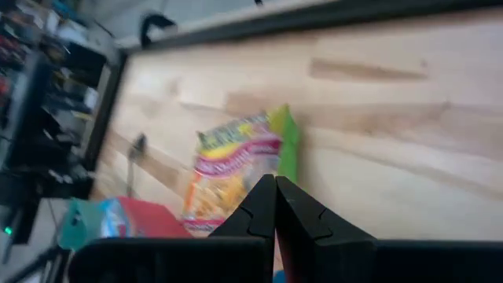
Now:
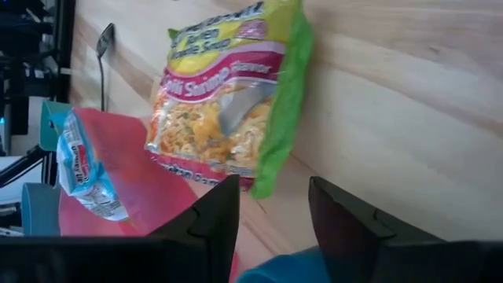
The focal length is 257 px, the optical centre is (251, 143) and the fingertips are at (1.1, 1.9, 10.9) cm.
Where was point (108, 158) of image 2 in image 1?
[144, 233]
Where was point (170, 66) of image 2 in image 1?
[203, 154]
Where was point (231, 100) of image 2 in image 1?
[252, 170]
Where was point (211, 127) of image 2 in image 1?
[240, 190]
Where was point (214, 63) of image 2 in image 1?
[236, 149]
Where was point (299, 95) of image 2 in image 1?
[294, 163]
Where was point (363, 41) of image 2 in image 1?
[327, 129]
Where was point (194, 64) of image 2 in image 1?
[221, 151]
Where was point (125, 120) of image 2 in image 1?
[154, 205]
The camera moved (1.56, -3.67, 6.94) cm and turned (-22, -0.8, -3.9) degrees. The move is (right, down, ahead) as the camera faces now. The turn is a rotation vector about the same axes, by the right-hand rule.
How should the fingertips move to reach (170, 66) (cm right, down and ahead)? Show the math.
Match in image 1: (203, 154)
Lens distortion: small
Corrected for the turn = (203, 154) rotated by (22, 0.8, 3.9) degrees = (207, 48)
Parallax in x = 207 - 170 = 37 px
Pixels from centre = 207 - 251 = -44 px
Depth = (focal length × move right - pixels from centre × move ahead) / parallax = (257 × 1.56 - (-44) × 6.94) / 37 = (400.92 - (-305.36)) / 37 = 706.28 / 37 = 19.1 cm
Right of the camera = (x - centre x) × depth / focal length = (170 - 251) × 19.1 / 257 = -6.0 cm
Down from the camera = (y - centre y) × depth / focal length = (66 - 143) × 19.1 / 257 = -5.7 cm
Offset = (right, down, depth) - fingertips = (-6.0, -5.7, 19.1) - (1.1, 1.9, 10.9) = (-7.1, -7.6, 8.2) cm
Is that point where the fingertips would close? no
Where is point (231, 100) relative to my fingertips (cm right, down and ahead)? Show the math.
Match in image 1: (252, 170)
Lens distortion: small
Corrected for the turn = (252, 170) rotated by (22, 0.8, 3.9) degrees = (257, 70)
Parallax in y = 70 - 100 = -30 px
Pixels from centre = 70 - 143 = -73 px
Depth = (focal length × move down - pixels from centre × move ahead) / parallax = (257 × (-3.67) - (-73) × 6.94) / (-30) = (-943.19 - (-506.62)) / (-30) = -436.57 / (-30) = 14.6 cm
Right of the camera = (x - centre x) × depth / focal length = (231 - 251) × 14.6 / 257 = -1.1 cm
Down from the camera = (y - centre y) × depth / focal length = (100 - 143) × 14.6 / 257 = -2.4 cm
Offset = (right, down, depth) - fingertips = (-1.1, -2.4, 14.6) - (1.1, 1.9, 10.9) = (-2.2, -4.3, 3.7) cm
Is that point where the fingertips would close? no
